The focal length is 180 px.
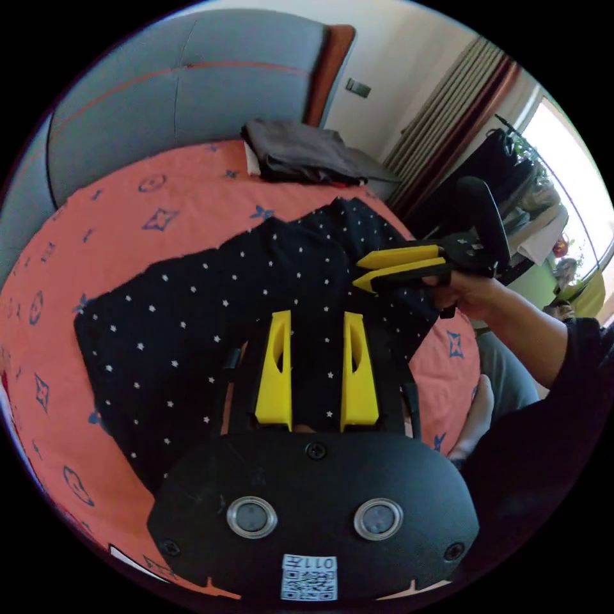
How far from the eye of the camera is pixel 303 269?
232 millimetres

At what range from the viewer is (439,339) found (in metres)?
0.28

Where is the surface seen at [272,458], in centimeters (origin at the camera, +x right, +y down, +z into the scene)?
(-1.1, 4.5, 4.3)

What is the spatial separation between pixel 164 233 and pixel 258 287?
0.20 meters

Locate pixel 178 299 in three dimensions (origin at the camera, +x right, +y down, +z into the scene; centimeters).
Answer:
(-14.1, -1.3, 16.4)

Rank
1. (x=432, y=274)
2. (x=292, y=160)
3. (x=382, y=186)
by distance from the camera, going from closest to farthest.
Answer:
1. (x=432, y=274)
2. (x=292, y=160)
3. (x=382, y=186)

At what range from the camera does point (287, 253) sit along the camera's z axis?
233 millimetres

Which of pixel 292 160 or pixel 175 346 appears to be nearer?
pixel 175 346

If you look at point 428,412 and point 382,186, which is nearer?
point 428,412

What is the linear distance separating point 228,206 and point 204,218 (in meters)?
0.05

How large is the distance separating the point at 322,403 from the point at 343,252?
209 millimetres

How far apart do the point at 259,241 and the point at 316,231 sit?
9.7cm

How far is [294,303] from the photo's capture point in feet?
0.68

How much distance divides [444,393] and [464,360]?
0.352 feet

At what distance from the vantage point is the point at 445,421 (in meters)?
0.22

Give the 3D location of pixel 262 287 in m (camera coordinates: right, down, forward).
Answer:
(-0.054, -0.028, 0.204)

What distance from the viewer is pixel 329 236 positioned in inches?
10.87

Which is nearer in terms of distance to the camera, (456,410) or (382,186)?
(456,410)

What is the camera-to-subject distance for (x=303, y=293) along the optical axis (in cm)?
21.8

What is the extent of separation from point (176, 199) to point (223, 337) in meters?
0.30

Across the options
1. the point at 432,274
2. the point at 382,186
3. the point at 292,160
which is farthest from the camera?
the point at 382,186

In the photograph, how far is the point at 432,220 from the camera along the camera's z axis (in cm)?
65.4

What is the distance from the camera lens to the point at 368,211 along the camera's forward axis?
0.33 m
